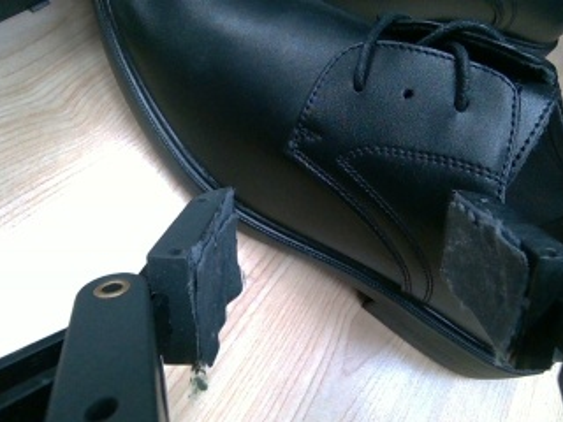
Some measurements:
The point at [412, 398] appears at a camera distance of 7.1 in.
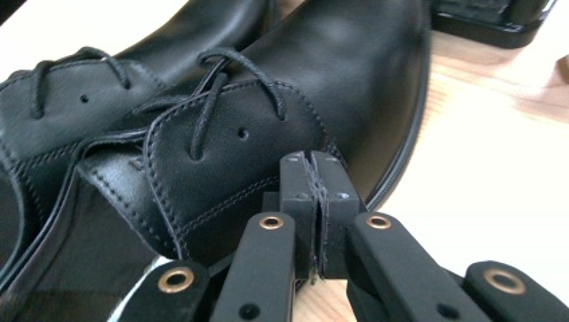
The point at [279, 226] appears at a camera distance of 2.8 in.
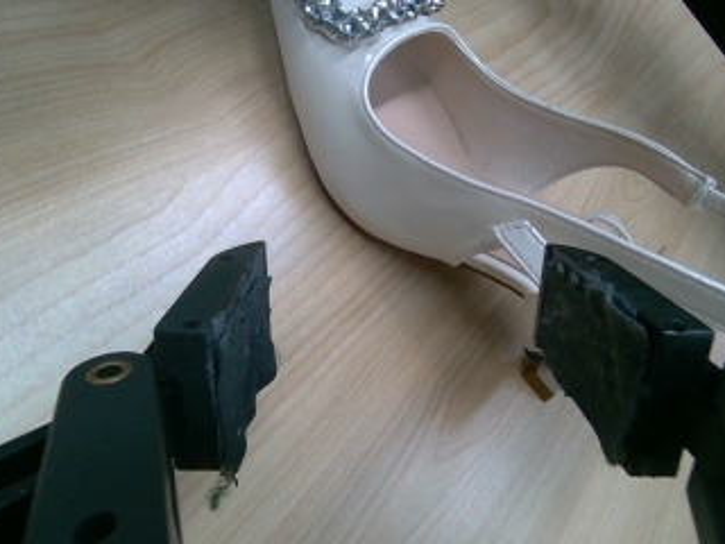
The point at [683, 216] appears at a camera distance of 12.4 in.
